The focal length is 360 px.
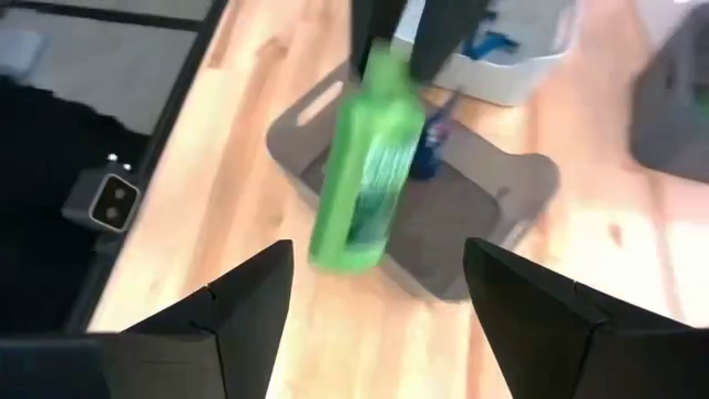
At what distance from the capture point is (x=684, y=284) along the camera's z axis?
30.7cm

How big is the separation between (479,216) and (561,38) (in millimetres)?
183

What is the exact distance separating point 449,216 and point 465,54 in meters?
0.155

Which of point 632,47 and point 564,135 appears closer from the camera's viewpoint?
point 564,135

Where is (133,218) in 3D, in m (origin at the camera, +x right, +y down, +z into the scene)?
(-0.207, 0.021, 0.338)

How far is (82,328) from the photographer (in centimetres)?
30.3

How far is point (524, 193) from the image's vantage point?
0.297m

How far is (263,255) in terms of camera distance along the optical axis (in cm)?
9.4

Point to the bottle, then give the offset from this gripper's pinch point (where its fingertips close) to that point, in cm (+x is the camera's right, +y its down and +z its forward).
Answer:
(366, 190), offset (-0.5, -2.1, 3.5)

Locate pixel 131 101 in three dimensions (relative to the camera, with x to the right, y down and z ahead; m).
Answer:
(-0.249, -0.107, 0.403)

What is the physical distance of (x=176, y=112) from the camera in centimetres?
38.7

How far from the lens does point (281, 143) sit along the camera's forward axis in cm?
29.8

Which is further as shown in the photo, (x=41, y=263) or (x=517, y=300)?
(x=41, y=263)

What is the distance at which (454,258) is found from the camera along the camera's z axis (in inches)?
12.56

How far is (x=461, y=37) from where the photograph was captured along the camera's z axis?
0.434 feet

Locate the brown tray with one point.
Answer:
(465, 232)

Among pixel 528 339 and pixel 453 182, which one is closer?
pixel 528 339

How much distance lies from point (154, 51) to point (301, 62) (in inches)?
7.28

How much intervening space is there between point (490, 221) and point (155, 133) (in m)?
0.349
